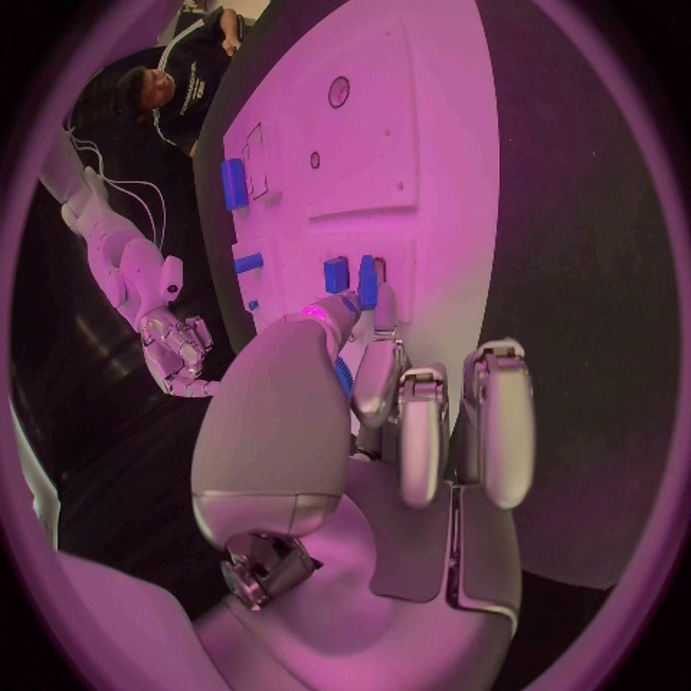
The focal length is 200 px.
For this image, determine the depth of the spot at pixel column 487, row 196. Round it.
The spot at pixel column 487, row 196 sits about 9 centimeters away.
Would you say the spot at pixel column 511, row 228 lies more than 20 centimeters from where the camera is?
No.
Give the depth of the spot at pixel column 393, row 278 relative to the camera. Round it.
It's roughly 14 centimeters from the lens.
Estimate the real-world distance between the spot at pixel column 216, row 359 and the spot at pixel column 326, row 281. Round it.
88 centimeters or so.
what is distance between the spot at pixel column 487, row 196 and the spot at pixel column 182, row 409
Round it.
It comes to 106 centimeters.
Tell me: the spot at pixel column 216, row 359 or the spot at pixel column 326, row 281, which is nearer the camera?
The spot at pixel column 326, row 281 is nearer.
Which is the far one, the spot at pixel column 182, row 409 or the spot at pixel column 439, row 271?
It's the spot at pixel column 182, row 409.
